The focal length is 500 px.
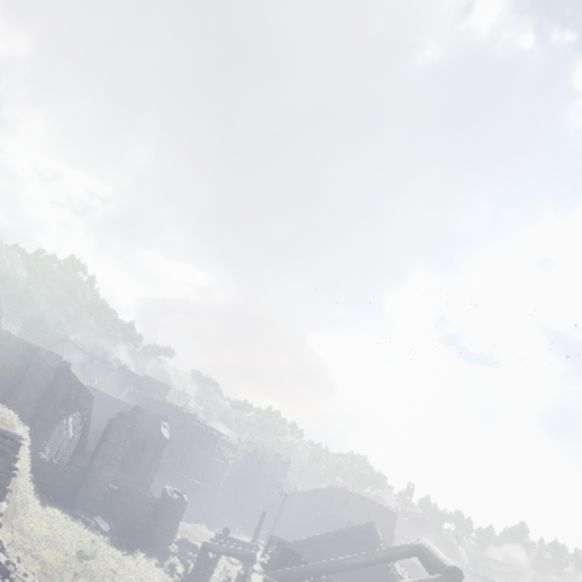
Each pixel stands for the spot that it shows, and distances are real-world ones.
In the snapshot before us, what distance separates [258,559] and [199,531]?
3101 cm

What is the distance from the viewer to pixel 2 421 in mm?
17982

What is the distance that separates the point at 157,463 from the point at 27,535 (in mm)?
17419

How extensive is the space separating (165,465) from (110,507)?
2255cm

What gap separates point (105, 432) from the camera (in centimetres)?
2714

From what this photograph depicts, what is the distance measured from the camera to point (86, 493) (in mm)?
25751

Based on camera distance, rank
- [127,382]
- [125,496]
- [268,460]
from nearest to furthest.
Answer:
[125,496], [268,460], [127,382]

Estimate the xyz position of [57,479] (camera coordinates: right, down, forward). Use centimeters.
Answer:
(-1251, 1001, 2538)

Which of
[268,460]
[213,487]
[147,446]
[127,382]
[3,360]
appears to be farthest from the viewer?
[127,382]

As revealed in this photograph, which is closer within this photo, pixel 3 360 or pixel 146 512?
pixel 3 360

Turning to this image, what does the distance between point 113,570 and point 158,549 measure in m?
7.32

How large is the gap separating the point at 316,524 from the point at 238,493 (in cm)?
1143

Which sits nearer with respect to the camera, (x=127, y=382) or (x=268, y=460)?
(x=268, y=460)

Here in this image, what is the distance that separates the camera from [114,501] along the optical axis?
26.7 metres

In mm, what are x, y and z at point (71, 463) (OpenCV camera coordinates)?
(-11966, 9337, 25886)

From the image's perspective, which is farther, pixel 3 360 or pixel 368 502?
pixel 368 502

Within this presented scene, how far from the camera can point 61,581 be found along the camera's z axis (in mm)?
16161

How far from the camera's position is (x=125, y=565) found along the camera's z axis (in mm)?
21823

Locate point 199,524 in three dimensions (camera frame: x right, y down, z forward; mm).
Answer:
(-9880, 24361, 51768)

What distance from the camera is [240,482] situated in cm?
6817

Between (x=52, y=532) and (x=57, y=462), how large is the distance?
664 centimetres

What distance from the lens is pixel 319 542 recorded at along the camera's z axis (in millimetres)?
26014

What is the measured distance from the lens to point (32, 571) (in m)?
15.0
